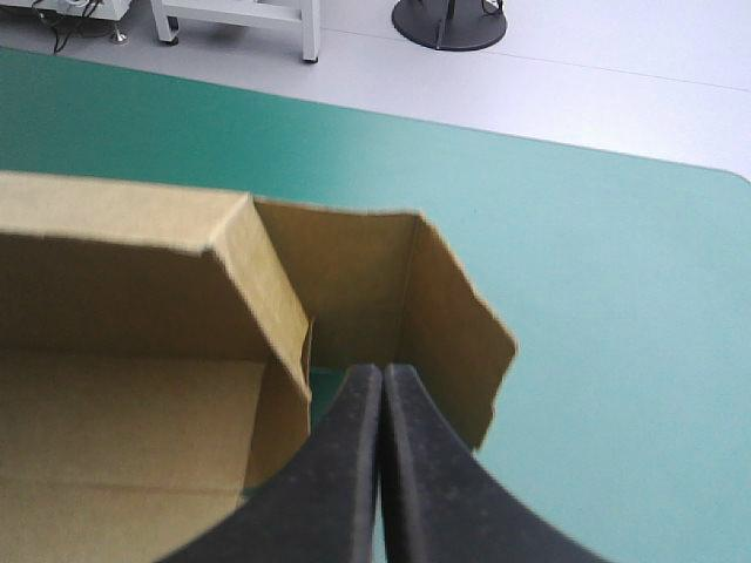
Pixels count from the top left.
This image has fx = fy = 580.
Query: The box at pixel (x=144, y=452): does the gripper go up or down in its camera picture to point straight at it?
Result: Down from the camera's view.
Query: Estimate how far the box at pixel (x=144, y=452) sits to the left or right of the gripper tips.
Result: Roughly 16.4 centimetres to the left for the box at pixel (x=144, y=452).
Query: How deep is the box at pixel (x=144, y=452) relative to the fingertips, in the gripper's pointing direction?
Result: 23.4 centimetres more.
